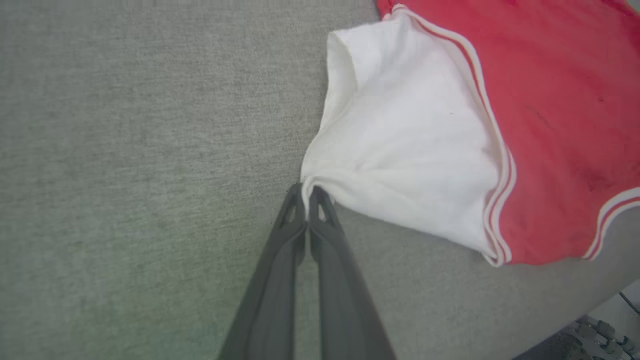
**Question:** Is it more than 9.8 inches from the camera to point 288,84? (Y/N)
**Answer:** N

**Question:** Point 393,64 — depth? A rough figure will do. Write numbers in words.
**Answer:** five inches

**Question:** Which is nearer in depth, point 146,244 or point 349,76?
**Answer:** point 146,244

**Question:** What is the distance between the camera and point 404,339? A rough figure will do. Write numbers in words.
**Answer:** five inches

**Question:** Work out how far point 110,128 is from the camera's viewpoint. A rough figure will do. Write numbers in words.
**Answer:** four inches

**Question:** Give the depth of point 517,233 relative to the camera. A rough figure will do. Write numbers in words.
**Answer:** five inches

